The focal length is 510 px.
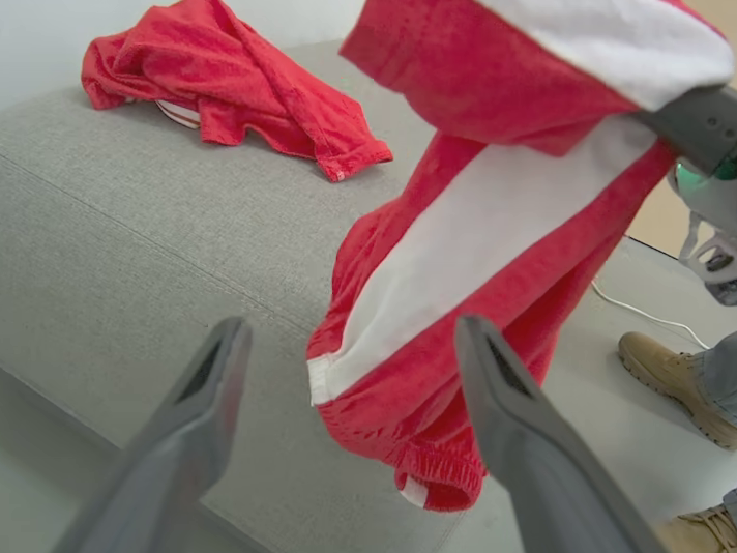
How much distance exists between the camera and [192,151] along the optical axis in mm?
436

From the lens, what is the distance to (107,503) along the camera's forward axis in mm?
63

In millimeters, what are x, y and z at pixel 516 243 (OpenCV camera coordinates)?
(58, -13, 204)

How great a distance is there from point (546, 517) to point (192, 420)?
0.052m

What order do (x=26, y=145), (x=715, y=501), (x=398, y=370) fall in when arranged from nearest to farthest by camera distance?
1. (x=398, y=370)
2. (x=26, y=145)
3. (x=715, y=501)

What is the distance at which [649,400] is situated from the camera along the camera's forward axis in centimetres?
98.5

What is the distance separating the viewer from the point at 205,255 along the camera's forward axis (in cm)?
37.4

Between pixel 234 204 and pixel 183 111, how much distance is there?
0.390 ft

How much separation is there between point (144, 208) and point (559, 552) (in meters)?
0.390

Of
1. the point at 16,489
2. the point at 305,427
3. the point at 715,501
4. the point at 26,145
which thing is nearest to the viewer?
the point at 305,427

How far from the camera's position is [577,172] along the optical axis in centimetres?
19.7

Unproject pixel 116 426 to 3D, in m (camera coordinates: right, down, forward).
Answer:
(-0.227, 0.135, 0.438)

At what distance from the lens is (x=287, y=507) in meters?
0.394

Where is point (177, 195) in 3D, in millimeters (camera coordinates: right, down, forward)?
(-153, -65, 399)

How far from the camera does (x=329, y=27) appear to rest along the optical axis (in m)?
1.227

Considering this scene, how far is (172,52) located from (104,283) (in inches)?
7.97

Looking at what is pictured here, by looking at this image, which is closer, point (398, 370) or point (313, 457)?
point (398, 370)

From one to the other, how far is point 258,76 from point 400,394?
34.0 centimetres

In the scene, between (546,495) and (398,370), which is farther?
(398,370)

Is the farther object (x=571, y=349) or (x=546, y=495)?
(x=571, y=349)

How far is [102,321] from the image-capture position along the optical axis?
1.259ft

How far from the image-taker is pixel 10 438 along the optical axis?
1.751ft

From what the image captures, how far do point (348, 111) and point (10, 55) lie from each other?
0.400 meters
